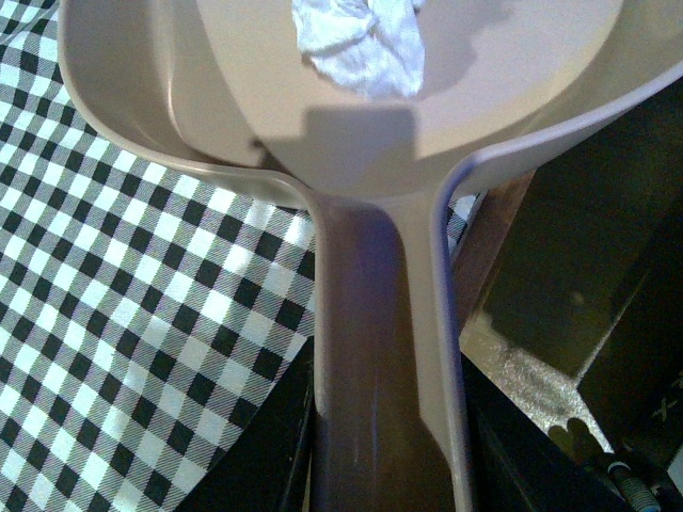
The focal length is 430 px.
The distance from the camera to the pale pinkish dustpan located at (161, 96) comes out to 7.5 inches.
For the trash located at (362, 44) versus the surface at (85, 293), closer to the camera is the trash located at (362, 44).
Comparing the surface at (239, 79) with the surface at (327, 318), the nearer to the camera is the surface at (327, 318).
